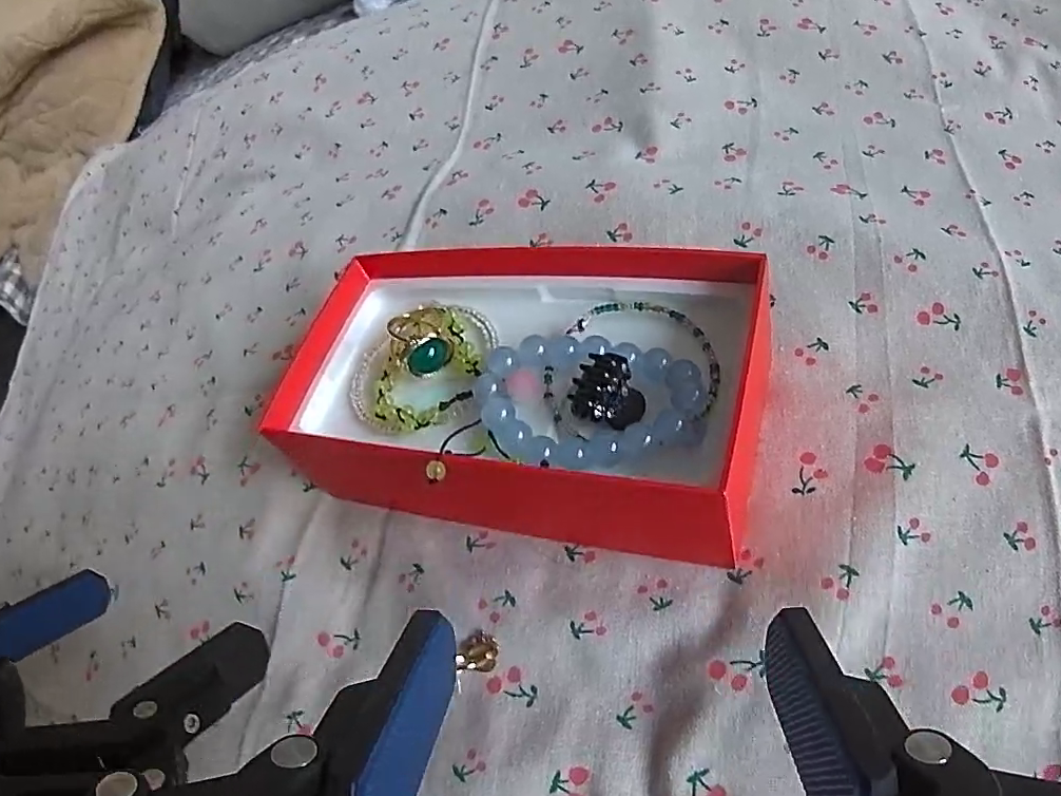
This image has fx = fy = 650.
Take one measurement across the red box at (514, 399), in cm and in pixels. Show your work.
Real size ≈ 10.8 cm
Endpoints: (493, 528), (539, 248)
Size in pixels = √((539 - 493)² + (528 - 248)²) = 284 px
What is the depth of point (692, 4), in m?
0.35
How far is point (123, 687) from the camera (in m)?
0.24
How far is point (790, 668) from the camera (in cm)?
10.3
